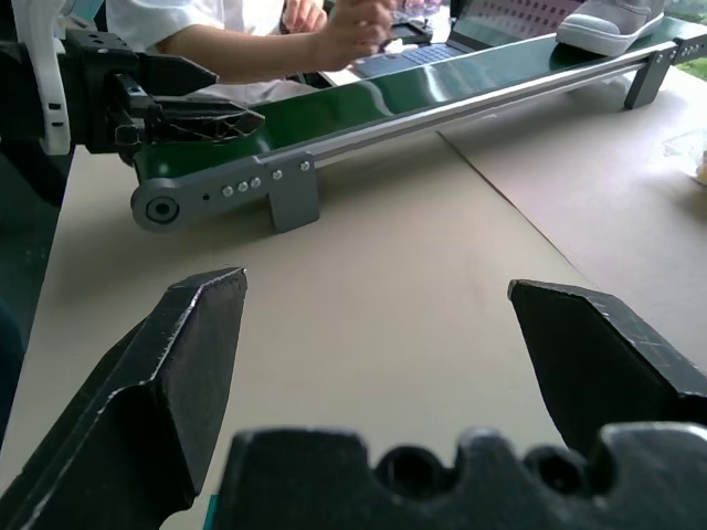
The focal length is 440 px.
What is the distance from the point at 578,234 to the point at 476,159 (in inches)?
5.29

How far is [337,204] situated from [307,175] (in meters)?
0.084

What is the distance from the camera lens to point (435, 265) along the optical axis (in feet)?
1.105

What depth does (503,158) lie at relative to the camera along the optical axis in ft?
1.468

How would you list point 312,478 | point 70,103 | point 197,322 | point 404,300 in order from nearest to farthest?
point 312,478 < point 197,322 < point 70,103 < point 404,300

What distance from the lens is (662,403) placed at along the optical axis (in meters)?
0.060

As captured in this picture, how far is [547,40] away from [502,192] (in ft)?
0.493

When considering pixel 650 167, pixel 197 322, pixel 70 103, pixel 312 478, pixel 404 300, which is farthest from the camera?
pixel 650 167

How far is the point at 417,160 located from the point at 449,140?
0.055m

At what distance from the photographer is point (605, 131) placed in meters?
0.477

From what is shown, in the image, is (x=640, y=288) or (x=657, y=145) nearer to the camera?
(x=640, y=288)

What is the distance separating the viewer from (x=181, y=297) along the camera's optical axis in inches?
2.91

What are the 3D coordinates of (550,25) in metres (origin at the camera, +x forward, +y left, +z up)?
(0.516, -0.235, 0.279)

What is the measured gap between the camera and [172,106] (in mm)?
238

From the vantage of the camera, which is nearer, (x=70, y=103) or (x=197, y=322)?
(x=197, y=322)

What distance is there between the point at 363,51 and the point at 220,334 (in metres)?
0.519

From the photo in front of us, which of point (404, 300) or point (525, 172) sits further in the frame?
point (525, 172)

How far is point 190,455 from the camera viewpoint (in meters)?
0.066

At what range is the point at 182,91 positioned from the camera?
30.4cm

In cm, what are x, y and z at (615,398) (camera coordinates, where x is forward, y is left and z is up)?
(6.8, -4.1, -2.1)

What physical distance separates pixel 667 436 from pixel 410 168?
407 millimetres

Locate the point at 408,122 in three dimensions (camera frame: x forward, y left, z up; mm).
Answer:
(319, -41, 102)

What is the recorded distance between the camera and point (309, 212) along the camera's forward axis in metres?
0.332
